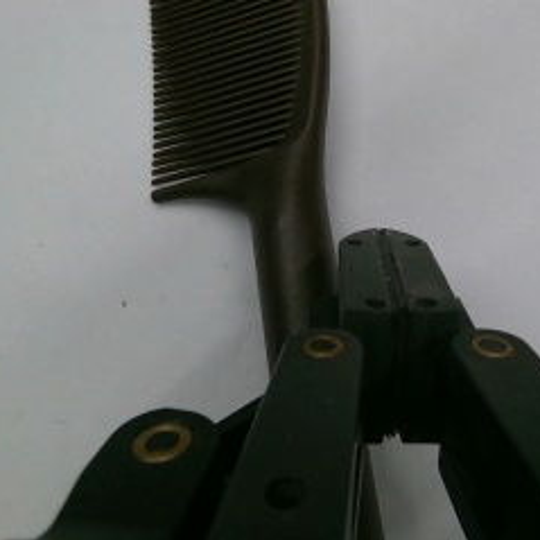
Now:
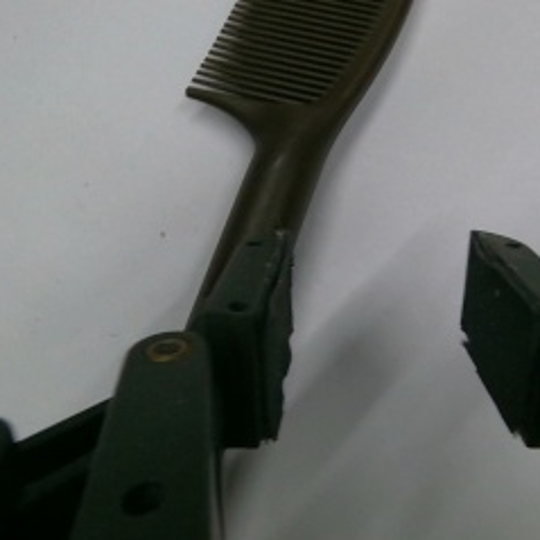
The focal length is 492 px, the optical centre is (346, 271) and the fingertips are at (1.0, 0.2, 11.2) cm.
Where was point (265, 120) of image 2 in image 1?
[245, 183]
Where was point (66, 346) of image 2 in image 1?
[6, 433]
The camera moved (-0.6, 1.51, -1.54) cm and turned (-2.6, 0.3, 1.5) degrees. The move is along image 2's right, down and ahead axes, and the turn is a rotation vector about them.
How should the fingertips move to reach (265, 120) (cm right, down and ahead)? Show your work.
Match in image 1: (245, 183)
Lens distortion: small
Without the rotation = (245, 183) rotated by (2.6, -0.3, -1.5) degrees = (239, 162)
Parallax in y = 162 - 120 = 42 px
Pixels from centre = 162 - 271 = -109 px
Depth = (focal length × move down - pixels from centre × move ahead) / parallax = (492 × 1.51 - (-109) × (-1.54)) / 42 = (742.92 - 167.86) / 42 = 575.06 / 42 = 13.7 cm
Right of the camera = (x - centre x) × depth / focal length = (265 - 346) × 13.7 / 492 = -2.3 cm
Down from the camera = (y - centre y) × depth / focal length = (120 - 271) × 13.7 / 492 = -4.2 cm
Offset = (right, down, depth) - fingertips = (-2.3, -4.2, 13.7) - (1.0, 0.2, 11.2) = (-3.3, -4.4, 2.5) cm
Between the fingers? no
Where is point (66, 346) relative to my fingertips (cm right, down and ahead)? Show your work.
Match in image 1: (6, 433)
Lens distortion: small
Without the rotation = (6, 433) rotated by (2.6, -0.3, -1.5) degrees = (11, 418)
Parallax in y = 418 - 346 = 72 px
Pixels from centre = 418 - 271 = 147 px
Depth = (focal length × move down - pixels from centre × move ahead) / parallax = (492 × 1.51 - 147 × (-1.54)) / 72 = (742.92 - (-226.38)) / 72 = 969.3 / 72 = 13.5 cm
Right of the camera = (x - centre x) × depth / focal length = (66 - 346) × 13.5 / 492 = -7.7 cm
Down from the camera = (y - centre y) × depth / focal length = (346 - 271) × 13.5 / 492 = 2.1 cm
Offset = (right, down, depth) - fingertips = (-7.7, 2.1, 13.5) - (1.0, 0.2, 11.2) = (-8.7, 1.9, 2.3) cm
Between the fingers? no
